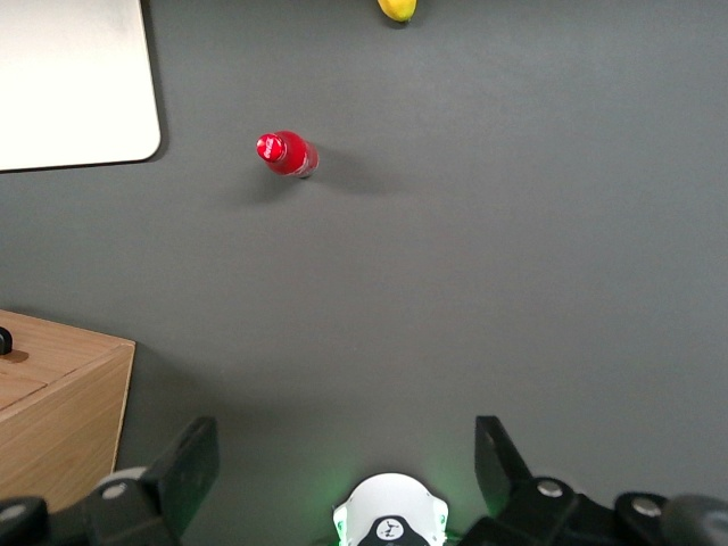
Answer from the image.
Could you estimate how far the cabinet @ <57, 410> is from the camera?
About 533 mm.

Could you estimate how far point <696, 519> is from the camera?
About 85 mm.

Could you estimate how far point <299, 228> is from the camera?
About 651 mm.

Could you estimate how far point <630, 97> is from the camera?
About 620 mm.

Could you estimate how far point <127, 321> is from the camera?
About 675 mm.

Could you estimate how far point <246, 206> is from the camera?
About 645 mm.

